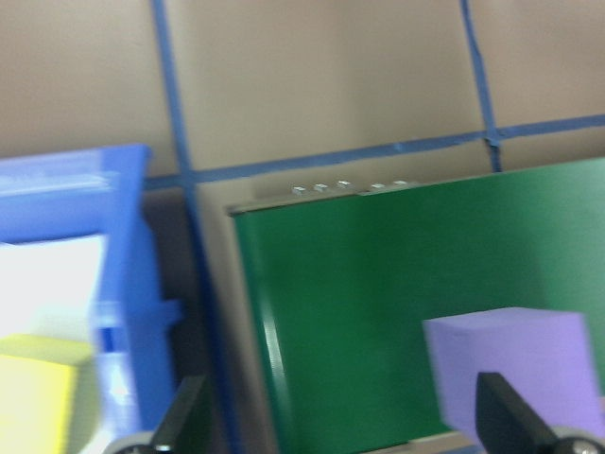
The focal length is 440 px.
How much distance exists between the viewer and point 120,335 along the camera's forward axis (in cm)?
18.8

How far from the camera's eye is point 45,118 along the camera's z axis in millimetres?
315

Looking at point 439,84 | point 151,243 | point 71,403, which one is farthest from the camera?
point 439,84

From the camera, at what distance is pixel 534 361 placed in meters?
0.224

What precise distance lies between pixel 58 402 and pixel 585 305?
31.0cm

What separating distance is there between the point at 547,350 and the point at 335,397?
11.7 cm

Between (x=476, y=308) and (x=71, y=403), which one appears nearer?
(x=71, y=403)

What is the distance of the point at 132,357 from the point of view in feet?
0.640

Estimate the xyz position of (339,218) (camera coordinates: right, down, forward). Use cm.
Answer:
(2.0, -0.6, 26.1)

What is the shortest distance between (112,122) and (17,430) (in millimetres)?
204

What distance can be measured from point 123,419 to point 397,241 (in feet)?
0.559

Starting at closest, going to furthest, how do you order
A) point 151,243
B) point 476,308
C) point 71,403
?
point 71,403
point 476,308
point 151,243

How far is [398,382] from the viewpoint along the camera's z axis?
0.846 ft

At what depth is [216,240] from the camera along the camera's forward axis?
1.047ft

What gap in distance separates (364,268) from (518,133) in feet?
0.607

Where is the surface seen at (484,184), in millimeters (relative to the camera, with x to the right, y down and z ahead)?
(110, -26, 270)

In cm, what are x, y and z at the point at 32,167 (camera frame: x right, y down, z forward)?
(-16.6, -3.6, 26.4)

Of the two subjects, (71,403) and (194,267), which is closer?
(71,403)

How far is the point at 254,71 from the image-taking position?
0.328 meters

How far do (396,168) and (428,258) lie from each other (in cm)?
9.5

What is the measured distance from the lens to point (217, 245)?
31.9 cm

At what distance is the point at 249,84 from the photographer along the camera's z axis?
0.327 metres

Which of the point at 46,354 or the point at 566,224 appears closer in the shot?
the point at 46,354
